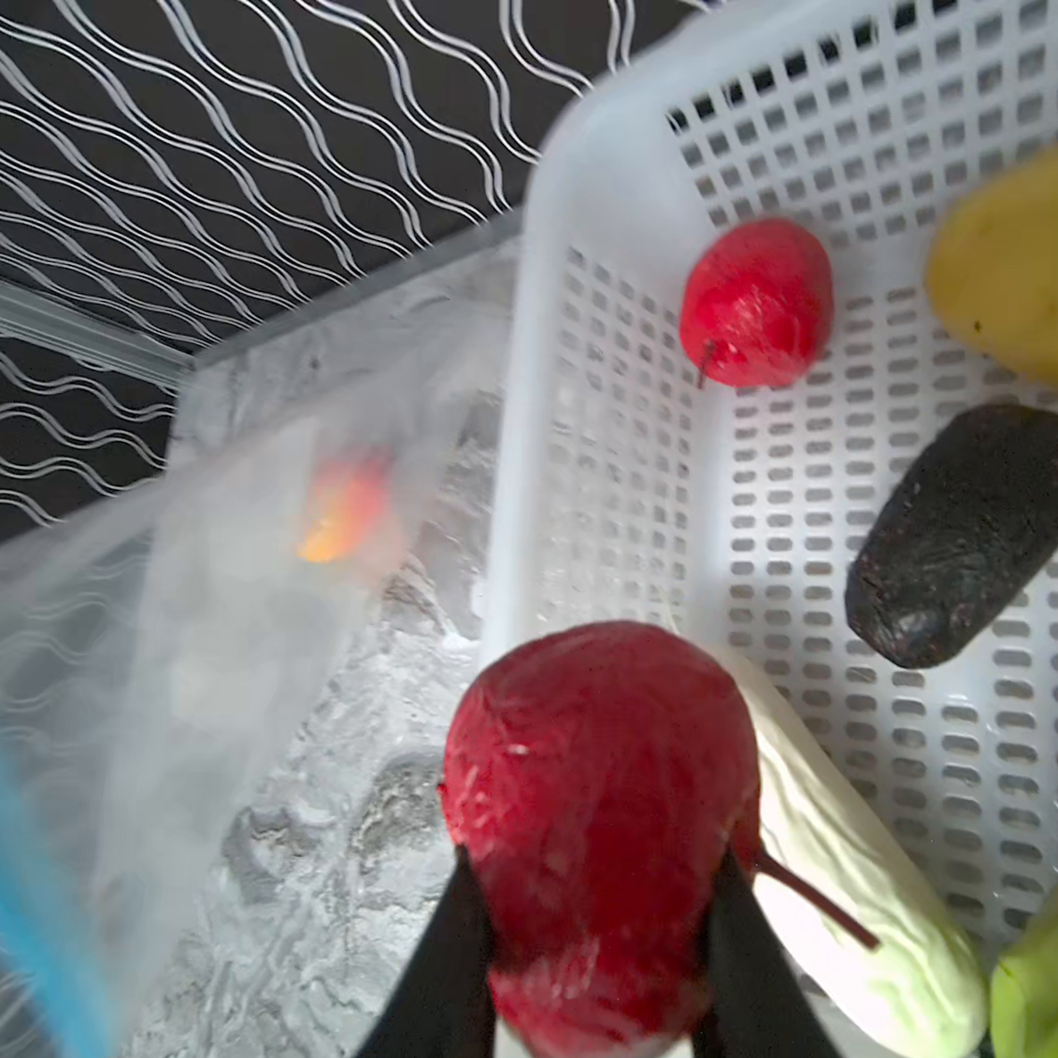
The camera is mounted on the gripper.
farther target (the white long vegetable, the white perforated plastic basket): the white perforated plastic basket
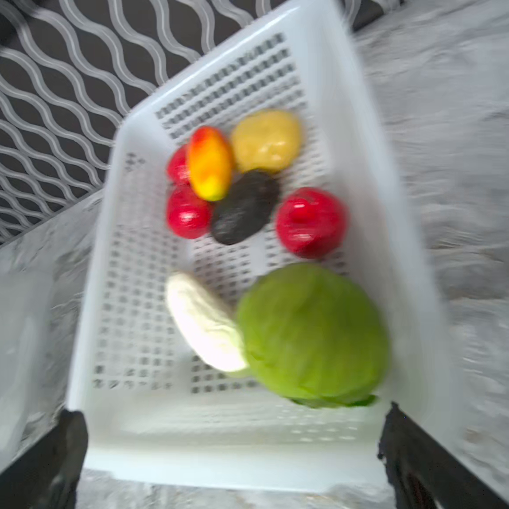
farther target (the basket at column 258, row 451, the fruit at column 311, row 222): the fruit
